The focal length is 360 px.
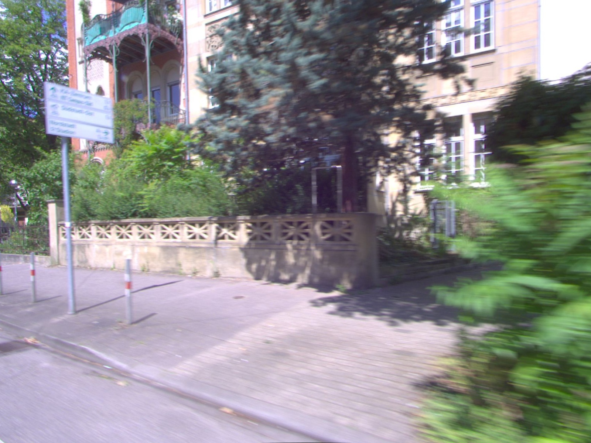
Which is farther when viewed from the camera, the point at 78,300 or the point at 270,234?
the point at 270,234

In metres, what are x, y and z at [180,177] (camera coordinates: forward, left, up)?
(11.00, 3.45, 1.26)

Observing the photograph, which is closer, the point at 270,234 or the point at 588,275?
the point at 588,275

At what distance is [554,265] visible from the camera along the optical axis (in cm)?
217

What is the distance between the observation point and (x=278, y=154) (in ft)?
25.9

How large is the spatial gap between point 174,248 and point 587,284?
863cm

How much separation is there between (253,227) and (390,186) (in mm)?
6254

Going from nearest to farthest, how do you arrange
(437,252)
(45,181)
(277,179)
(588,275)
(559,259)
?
(588,275)
(559,259)
(437,252)
(277,179)
(45,181)

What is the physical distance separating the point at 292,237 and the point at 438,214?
500 cm

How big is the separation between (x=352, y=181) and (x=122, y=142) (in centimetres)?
1245

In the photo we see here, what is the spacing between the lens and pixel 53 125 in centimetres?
573

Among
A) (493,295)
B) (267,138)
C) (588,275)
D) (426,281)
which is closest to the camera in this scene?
(588,275)

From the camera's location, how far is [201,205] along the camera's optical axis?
9.13 metres

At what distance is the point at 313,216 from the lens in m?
7.25

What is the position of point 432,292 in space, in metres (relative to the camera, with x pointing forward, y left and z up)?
(6.35, -2.43, -1.22)

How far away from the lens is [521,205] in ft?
8.17

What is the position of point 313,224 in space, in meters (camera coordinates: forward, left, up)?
(7.30, -0.37, -0.06)

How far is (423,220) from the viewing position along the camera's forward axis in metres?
11.9

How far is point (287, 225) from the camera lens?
7649 millimetres

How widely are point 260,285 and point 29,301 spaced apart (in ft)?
13.8

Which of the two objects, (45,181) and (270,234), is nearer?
(270,234)

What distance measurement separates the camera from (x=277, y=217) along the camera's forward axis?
7714 mm

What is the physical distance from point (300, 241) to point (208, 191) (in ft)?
10.8
